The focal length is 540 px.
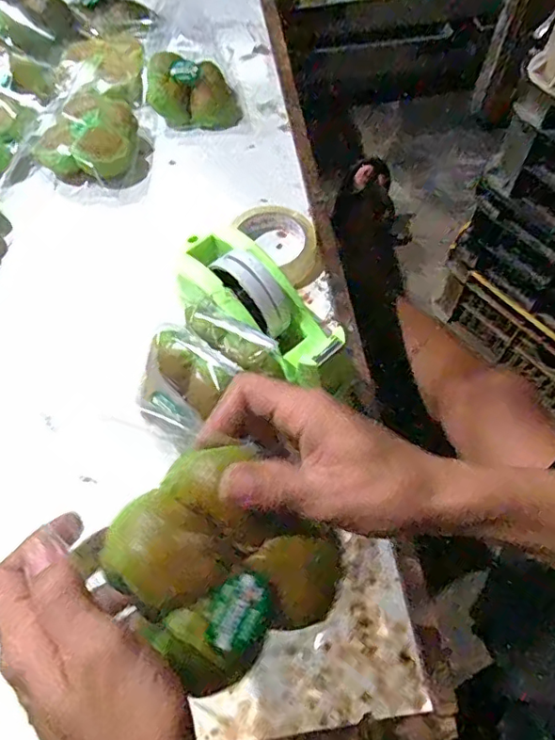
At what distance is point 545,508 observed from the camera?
281mm

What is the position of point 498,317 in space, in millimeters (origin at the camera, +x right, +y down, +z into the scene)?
(327, -77, 801)

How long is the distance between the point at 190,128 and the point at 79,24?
263mm

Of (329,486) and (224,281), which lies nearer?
(329,486)

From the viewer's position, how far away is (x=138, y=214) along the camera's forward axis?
62.4 centimetres

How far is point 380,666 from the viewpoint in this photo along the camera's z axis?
0.41m

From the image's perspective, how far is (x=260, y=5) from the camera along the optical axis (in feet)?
2.83

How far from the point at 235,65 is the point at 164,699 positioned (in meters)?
0.81

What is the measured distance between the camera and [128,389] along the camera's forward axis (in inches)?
19.64

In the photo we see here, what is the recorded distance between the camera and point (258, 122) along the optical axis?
72.0cm

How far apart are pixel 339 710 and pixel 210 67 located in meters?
0.73

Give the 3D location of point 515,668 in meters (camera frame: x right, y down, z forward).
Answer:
(0.167, 0.210, 0.381)

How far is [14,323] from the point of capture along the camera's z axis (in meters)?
0.56

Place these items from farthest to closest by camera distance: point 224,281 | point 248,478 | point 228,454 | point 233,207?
point 233,207 → point 224,281 → point 228,454 → point 248,478

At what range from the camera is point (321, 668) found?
1.322 feet

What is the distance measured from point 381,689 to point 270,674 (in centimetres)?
8.2

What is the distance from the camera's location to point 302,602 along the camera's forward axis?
0.27 metres

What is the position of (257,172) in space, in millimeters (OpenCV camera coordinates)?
(-25, -244, 671)

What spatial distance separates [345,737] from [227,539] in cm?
22.3

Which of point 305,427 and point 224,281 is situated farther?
point 224,281

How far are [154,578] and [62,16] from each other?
0.84 metres

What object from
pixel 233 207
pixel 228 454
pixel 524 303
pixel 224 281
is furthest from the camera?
pixel 524 303

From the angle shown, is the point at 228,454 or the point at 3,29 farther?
the point at 3,29
